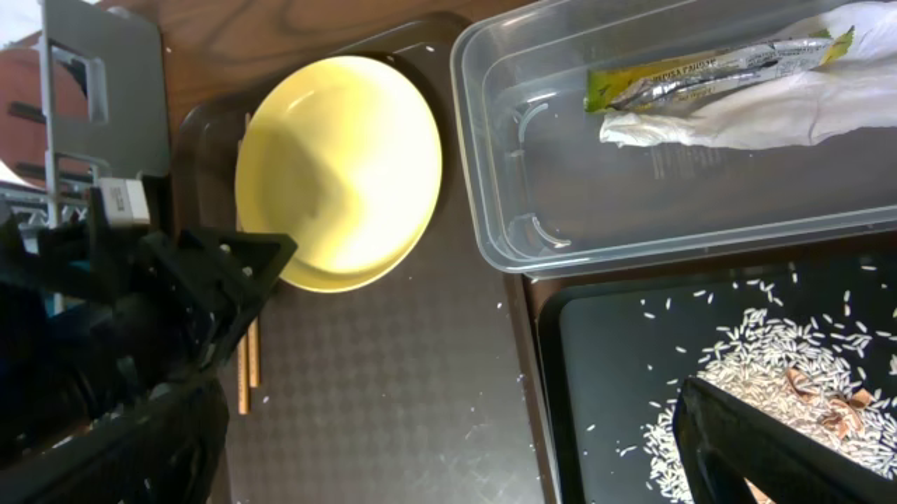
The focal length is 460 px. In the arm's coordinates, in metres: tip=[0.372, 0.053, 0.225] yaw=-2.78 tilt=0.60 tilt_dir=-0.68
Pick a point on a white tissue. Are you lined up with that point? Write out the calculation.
White tissue: pixel (805, 107)
Where the gripper would land if it went straight down: (556, 326)
Error right in the picture ~ 0.142 m
Error up in the picture ~ 0.128 m
Picture right, in the arm's axes = (cos(yaw), sin(yaw)) = (cos(-2.78), sin(-2.78)) = (-0.935, -0.354)
Picture up, in the arm's axes = (-sin(yaw), cos(yaw)) = (0.354, -0.935)
Move = error right * picture right + error up * picture up = 0.142 * (-0.935, -0.354) + 0.128 * (0.354, -0.935) = (-0.087, -0.170) m
Target = tip + move = (0.372, 0.053) + (-0.087, -0.170) = (0.285, -0.117) m
Distance to move = sqrt((-0.087)**2 + (-0.170)**2) = 0.191 m
Lined up (within 0.02 m)? 0.191 >= 0.02, so no
